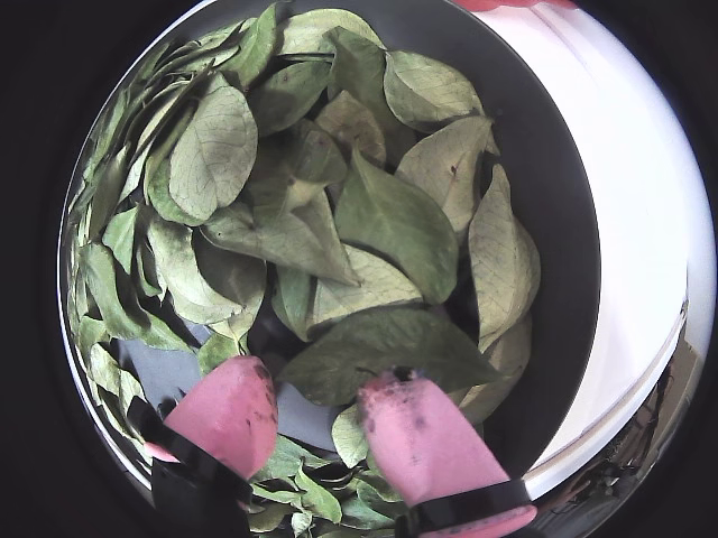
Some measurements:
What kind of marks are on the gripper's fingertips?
Dark smudges and specks
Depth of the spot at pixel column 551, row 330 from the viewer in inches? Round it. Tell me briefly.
Roughly 5 inches from the viewpoint.
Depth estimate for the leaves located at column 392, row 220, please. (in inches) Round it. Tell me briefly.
Close to 5 inches.
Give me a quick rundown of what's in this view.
A wrist-camera view looks down on a pile of green leaves on a dark surface, with more leaves bunched up along the left side. Two pink gripper fingers reach in from the bottom, right by the leaves. There's a white surface off to the right.
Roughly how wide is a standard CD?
About 12 cm across
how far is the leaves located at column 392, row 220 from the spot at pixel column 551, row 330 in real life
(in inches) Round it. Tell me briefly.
2 inches or so.
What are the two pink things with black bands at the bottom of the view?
They're the gripper's two fingers.
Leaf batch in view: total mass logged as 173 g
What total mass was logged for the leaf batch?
The leaf batch was logged at 173 g.
